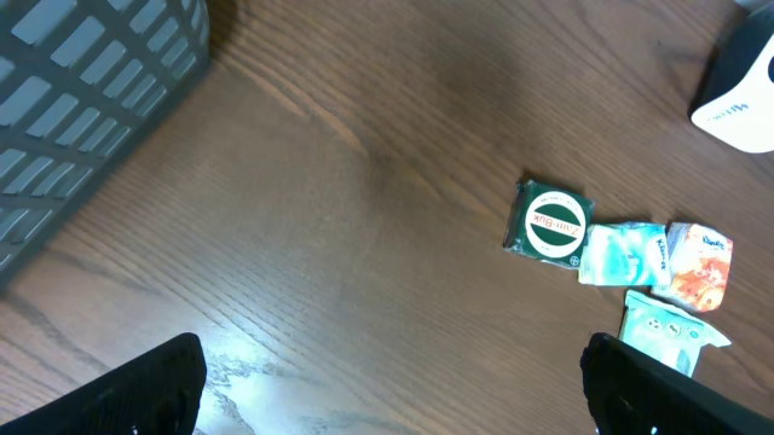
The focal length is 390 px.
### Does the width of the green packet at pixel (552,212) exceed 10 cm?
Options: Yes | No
No

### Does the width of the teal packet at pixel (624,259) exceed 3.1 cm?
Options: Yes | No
Yes

